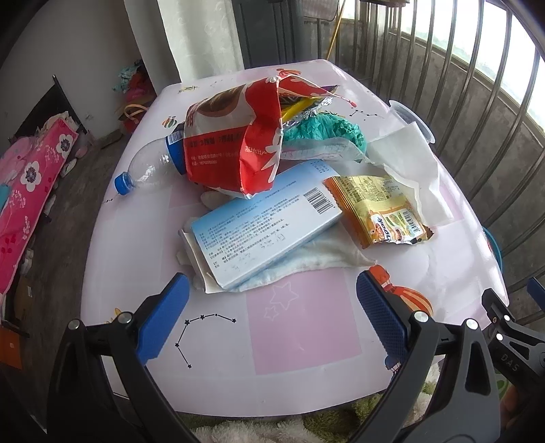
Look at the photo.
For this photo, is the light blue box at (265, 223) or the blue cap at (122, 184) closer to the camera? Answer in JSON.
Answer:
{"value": "light blue box"}
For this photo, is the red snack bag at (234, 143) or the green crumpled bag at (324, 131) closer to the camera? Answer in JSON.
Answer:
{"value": "red snack bag"}
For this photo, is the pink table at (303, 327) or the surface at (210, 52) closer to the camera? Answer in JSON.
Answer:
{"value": "pink table at (303, 327)"}
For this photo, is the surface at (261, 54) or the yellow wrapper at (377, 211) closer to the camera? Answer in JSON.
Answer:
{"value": "yellow wrapper at (377, 211)"}
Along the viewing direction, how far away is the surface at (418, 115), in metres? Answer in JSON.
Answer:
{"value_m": 0.885}
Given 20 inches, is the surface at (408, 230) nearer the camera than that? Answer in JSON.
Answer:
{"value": true}
